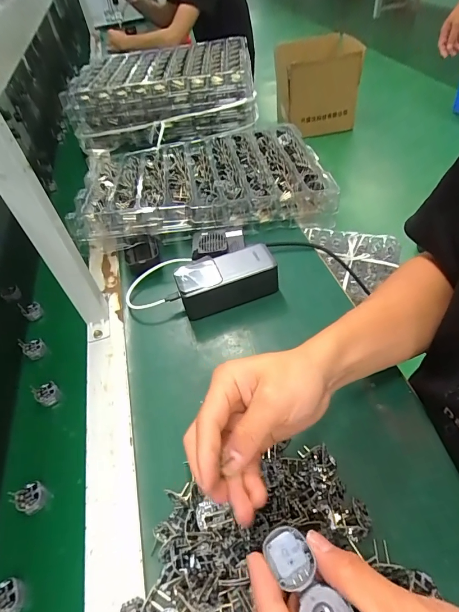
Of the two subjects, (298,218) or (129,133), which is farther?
(129,133)

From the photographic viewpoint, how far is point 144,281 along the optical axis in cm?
53.5

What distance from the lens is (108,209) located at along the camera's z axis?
0.545 metres

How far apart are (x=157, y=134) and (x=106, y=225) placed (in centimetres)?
36.5

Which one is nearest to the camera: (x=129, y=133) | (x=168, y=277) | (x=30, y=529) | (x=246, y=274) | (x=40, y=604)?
(x=40, y=604)

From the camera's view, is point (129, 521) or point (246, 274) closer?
point (129, 521)

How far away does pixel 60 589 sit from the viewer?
1.047 ft

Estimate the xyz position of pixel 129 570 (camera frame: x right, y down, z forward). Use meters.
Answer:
(-0.084, 0.223, 0.304)

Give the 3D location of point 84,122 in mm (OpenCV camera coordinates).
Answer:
(-313, -397, 777)

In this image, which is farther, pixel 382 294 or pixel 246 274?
pixel 246 274

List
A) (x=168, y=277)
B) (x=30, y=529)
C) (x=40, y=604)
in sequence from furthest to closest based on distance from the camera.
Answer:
1. (x=168, y=277)
2. (x=30, y=529)
3. (x=40, y=604)

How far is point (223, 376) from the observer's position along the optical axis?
0.856ft

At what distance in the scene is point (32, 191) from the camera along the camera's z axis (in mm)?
352

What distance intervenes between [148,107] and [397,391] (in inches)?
28.31

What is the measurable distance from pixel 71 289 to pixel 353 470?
1.222 ft

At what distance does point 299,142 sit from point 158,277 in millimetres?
381

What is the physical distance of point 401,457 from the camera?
339 mm

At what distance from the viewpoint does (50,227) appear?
38.0 cm

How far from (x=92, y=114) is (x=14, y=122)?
40.8 cm

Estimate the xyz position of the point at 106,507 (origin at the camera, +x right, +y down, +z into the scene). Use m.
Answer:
(-0.115, 0.189, 0.337)

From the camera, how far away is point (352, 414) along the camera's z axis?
1.216ft

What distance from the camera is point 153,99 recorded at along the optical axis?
745mm

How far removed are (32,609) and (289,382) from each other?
0.972 feet
